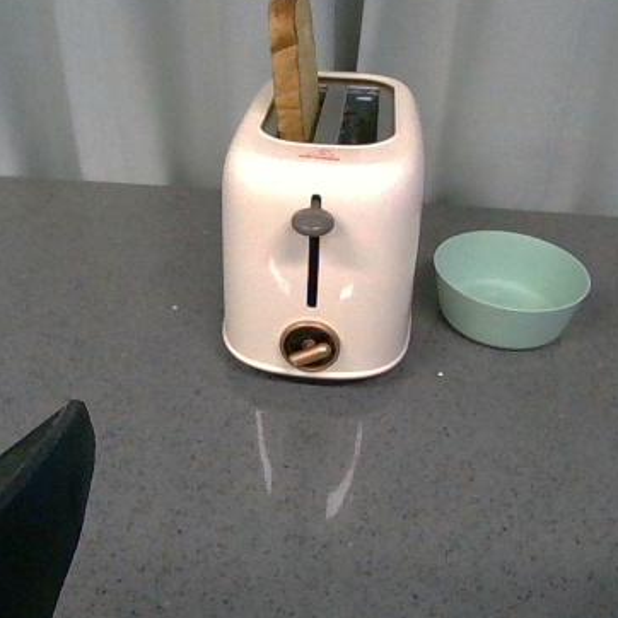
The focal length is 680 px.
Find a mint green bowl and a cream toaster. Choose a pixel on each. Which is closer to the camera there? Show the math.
Mint green bowl: pixel (513, 289), depth ≈ 58.5 cm
Cream toaster: pixel (323, 212), depth ≈ 38.5 cm
Depths: 38.5 < 58.5
Answer: cream toaster
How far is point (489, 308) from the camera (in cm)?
49.3
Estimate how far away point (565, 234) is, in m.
0.699
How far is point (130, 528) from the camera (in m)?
0.371
